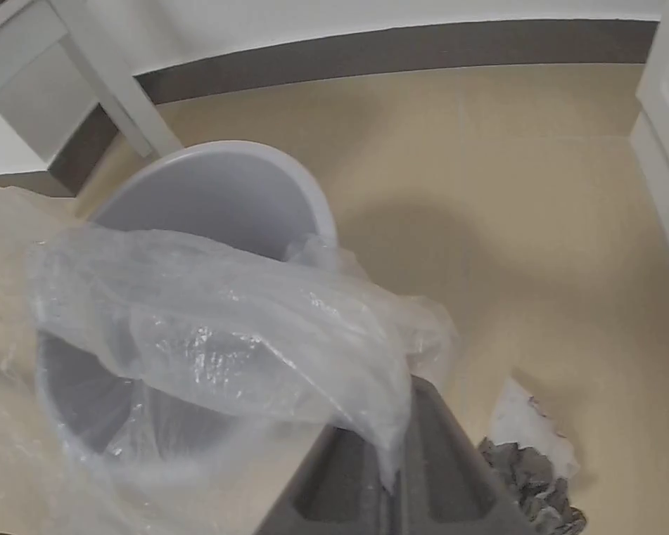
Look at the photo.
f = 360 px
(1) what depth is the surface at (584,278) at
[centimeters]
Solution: 36 cm
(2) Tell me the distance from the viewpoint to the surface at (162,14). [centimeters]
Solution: 59 cm
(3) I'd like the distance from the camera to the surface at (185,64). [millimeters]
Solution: 691 mm
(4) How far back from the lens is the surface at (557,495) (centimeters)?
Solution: 22 cm
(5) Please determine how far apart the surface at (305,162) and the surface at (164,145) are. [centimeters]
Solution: 25 cm
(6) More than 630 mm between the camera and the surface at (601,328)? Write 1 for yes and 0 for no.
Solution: 0
